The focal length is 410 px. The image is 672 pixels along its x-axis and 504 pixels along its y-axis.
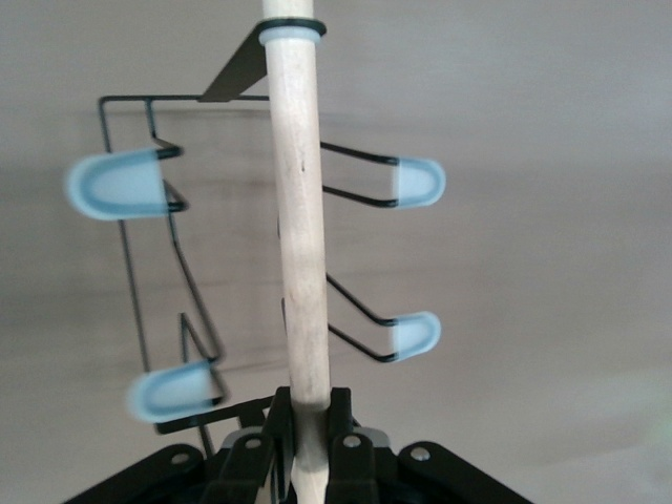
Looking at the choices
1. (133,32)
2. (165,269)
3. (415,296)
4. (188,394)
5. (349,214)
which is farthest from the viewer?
(415,296)

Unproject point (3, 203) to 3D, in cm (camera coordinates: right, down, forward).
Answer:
(-24.7, -3.9, 29.7)

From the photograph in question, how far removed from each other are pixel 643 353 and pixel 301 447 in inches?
24.21

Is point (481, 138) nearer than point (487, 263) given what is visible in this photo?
Yes

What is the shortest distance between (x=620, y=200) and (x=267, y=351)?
0.429 metres

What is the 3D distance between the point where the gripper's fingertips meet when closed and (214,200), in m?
0.226

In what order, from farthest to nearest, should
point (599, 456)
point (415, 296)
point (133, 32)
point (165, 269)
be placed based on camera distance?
1. point (599, 456)
2. point (415, 296)
3. point (165, 269)
4. point (133, 32)

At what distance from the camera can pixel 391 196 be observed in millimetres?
382

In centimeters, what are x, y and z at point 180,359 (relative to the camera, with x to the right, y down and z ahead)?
(-14.7, 9.5, 37.5)

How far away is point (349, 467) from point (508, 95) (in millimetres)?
382

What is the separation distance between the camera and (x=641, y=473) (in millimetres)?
668

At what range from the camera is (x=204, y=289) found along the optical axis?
1.183ft

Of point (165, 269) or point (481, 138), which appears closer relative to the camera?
point (165, 269)

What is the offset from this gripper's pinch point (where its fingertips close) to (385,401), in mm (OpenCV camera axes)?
(63, 103, 298)

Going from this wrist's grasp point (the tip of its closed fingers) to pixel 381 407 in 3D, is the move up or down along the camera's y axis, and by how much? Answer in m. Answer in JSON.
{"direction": "down", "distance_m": 0.110}

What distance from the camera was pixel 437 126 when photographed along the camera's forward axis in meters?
0.373

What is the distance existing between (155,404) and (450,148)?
1.089 ft

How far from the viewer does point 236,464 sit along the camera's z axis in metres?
0.107

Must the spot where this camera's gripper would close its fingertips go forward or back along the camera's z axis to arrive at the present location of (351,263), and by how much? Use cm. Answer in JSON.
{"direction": "forward", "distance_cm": 22.9}

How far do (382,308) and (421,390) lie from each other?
0.410 ft

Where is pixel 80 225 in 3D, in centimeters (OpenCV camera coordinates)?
(-20.3, -2.5, 31.6)

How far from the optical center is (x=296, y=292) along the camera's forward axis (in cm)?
12.8

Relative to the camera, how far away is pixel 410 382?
0.463 metres

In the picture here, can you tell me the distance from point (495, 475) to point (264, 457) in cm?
56.4

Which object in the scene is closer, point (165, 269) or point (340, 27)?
point (340, 27)

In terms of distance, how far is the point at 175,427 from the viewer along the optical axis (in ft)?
0.950

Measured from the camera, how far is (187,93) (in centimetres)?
30.8
